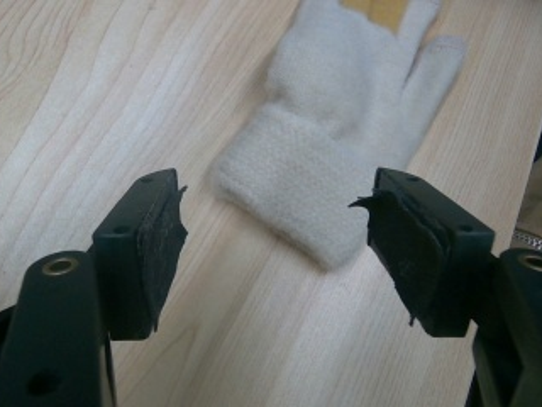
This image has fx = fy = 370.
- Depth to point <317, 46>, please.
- About 17.7 cm.
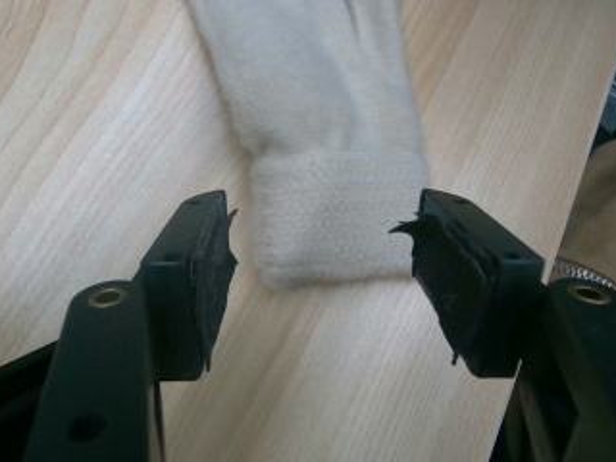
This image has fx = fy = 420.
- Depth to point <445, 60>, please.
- About 21.5 cm.
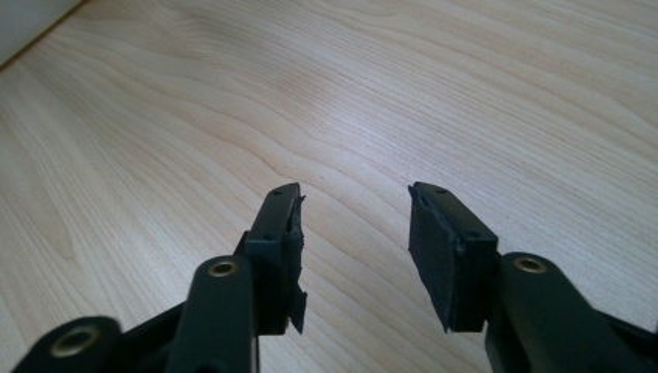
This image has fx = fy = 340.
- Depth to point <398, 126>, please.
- About 18.0 cm.
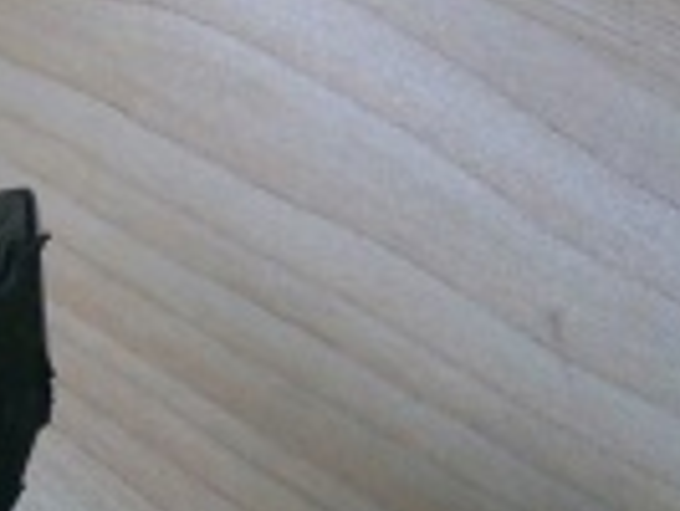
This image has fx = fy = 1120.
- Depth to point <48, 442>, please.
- About 15.0 cm.
